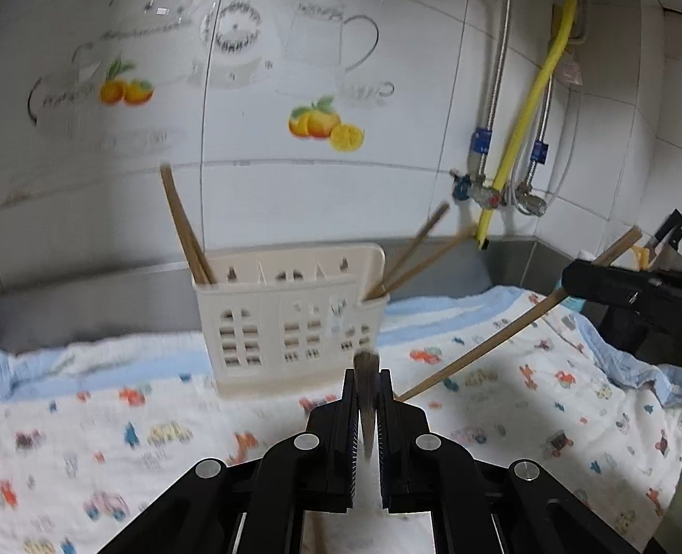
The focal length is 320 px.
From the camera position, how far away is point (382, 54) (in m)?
0.33

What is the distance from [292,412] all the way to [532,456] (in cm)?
27.4

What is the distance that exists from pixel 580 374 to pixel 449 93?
0.48 metres

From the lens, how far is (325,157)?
1.239 ft

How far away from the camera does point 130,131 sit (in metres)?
0.27

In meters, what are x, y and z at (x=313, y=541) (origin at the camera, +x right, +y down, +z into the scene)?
(-0.028, 0.211, 0.191)

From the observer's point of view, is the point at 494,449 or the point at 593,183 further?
the point at 593,183

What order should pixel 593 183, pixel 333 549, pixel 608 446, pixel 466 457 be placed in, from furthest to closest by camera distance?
pixel 593 183, pixel 608 446, pixel 333 549, pixel 466 457

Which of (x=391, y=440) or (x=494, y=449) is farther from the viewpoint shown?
(x=494, y=449)

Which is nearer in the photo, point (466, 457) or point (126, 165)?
point (466, 457)

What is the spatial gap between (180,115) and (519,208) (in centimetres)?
54.8

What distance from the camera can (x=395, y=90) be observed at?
1.194 ft

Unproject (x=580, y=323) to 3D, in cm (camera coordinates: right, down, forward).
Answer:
(43.7, 8.0, 46.0)

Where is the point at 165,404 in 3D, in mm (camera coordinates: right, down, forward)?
(-196, 135, 292)

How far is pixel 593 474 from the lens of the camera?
229 millimetres

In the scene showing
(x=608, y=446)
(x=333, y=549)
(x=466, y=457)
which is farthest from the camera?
(x=608, y=446)

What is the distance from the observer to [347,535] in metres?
0.20

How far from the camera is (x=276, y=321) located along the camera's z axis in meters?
0.29

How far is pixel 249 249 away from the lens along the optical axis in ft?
1.30

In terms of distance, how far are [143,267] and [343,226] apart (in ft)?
0.88

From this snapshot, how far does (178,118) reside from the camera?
0.934ft

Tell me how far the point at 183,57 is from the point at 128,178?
146mm

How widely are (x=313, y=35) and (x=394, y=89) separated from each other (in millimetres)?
129
